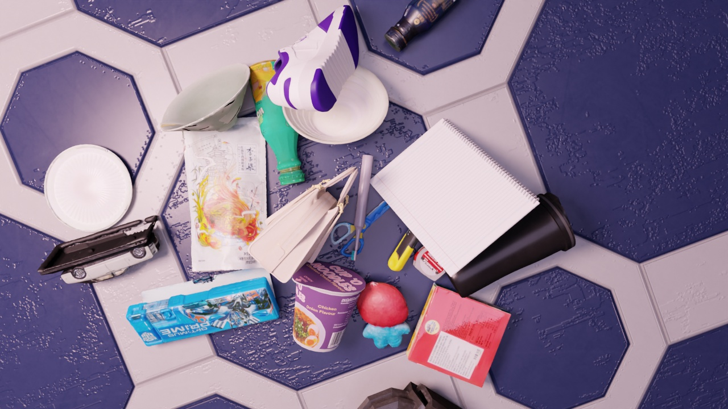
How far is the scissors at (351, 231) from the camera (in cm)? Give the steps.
Opposite edges: (383, 201), (346, 257)
True size parallel to the image plane ≈ 12.1 cm
Size in the image = √((383 - 346)² + (257 - 201)²) = 67 px
Focal length ≈ 520 px
Distance = focal length × true size / size in the image = 520 × 12.1 / 67 = 93.9 cm
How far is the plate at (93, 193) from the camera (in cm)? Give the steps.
Opposite edges: (43, 188), (132, 188)
True size parallel to the image plane ≈ 15.9 cm
Size in the image = 132 - 43 = 89 px
Distance = focal length × true size / size in the image = 520 × 15.9 / 89 = 92.9 cm
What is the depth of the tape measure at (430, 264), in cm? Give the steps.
Opposite edges: (415, 252), (438, 278)
True size parallel to the image plane ≈ 6.2 cm
Size in the image = √((438 - 415)² + (278 - 252)²) = 35 px
Distance = focal length × true size / size in the image = 520 × 6.2 / 35 = 92.1 cm
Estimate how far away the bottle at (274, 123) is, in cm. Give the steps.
Opposite edges: (257, 62), (296, 183)
True size parallel to the image plane ≈ 21.9 cm
Size in the image = √((296 - 257)² + (183 - 62)²) = 127 px
Distance = focal length × true size / size in the image = 520 × 21.9 / 127 = 89.7 cm
